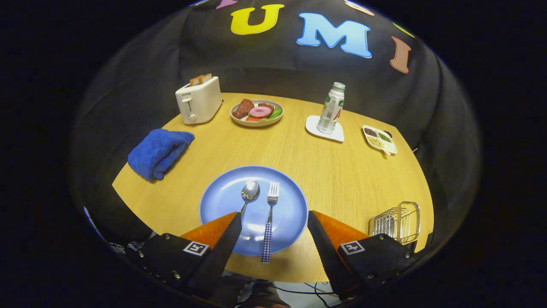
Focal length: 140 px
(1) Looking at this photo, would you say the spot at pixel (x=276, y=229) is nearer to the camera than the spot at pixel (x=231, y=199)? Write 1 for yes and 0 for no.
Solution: 1
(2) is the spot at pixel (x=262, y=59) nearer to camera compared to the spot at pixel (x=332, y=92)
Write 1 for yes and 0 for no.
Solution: 0
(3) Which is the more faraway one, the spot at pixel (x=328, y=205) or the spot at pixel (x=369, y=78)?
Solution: the spot at pixel (x=369, y=78)
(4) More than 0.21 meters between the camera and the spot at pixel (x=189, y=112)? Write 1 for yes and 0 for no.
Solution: 1
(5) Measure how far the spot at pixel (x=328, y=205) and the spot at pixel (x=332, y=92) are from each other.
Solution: 0.355 meters
